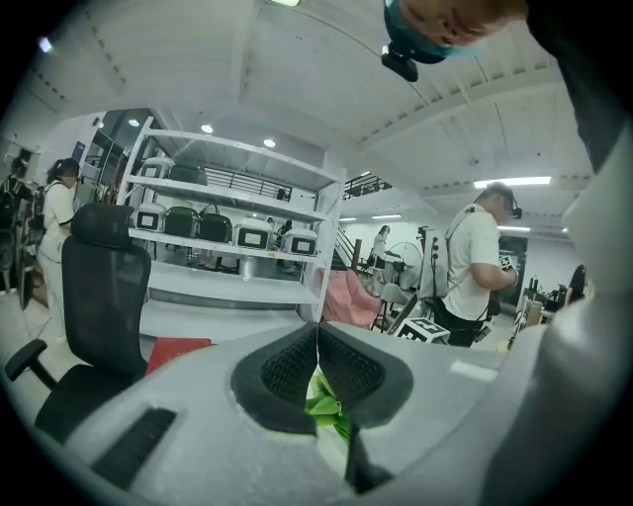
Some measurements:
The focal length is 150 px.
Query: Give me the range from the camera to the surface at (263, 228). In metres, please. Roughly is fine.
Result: 1.2
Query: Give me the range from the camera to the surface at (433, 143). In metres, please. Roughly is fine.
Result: 1.6
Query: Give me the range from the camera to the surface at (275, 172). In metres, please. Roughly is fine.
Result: 1.5
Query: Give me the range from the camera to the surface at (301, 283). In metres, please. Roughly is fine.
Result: 1.9
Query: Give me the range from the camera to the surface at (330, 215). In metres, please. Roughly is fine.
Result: 1.6
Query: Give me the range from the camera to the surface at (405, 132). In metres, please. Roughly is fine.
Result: 1.4
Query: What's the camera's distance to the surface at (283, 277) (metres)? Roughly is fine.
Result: 3.6
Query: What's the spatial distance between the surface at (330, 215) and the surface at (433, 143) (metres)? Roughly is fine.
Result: 2.0
